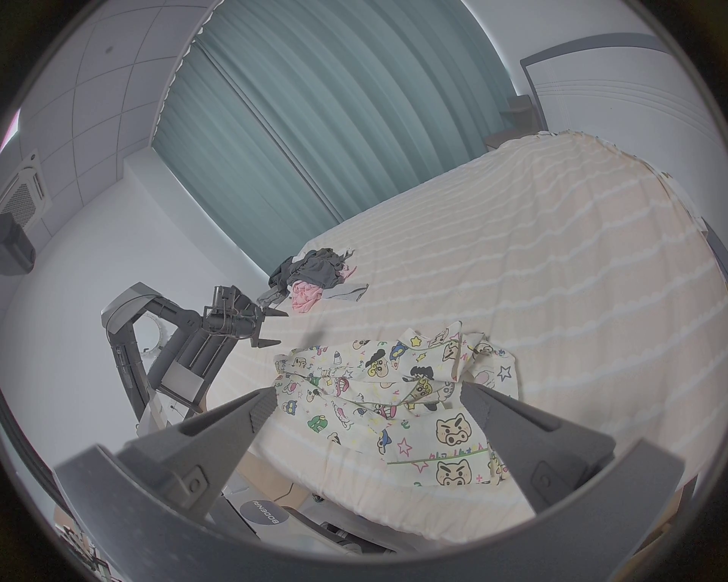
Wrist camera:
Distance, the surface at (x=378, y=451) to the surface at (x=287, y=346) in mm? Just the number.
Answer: 514
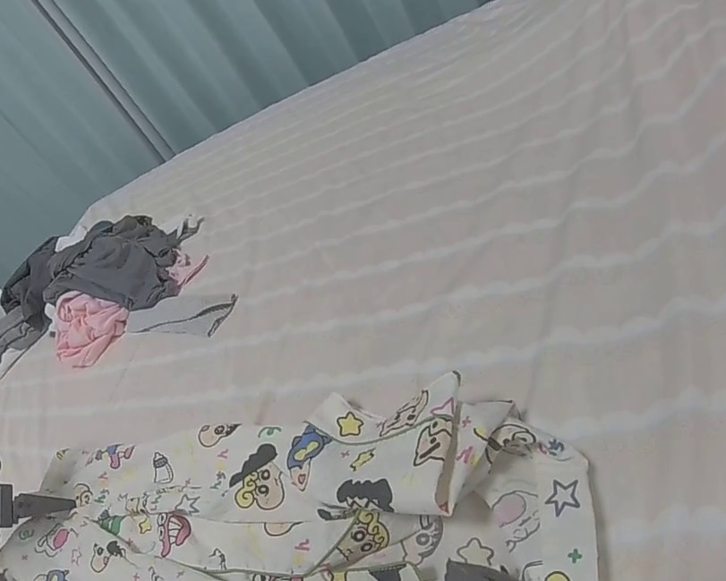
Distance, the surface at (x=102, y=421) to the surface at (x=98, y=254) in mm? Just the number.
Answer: 328
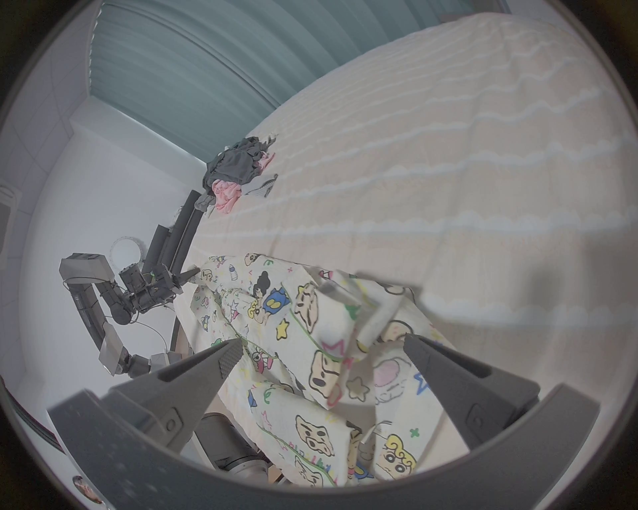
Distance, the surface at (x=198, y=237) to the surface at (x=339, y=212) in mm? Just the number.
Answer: 961
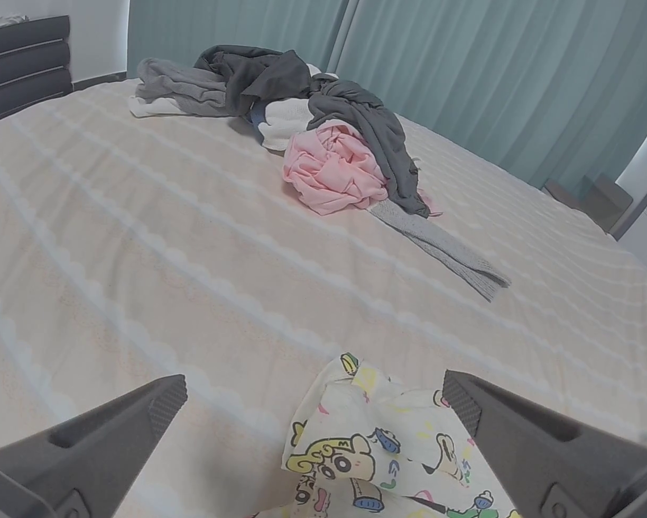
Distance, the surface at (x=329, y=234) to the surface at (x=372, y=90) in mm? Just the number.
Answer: 1269
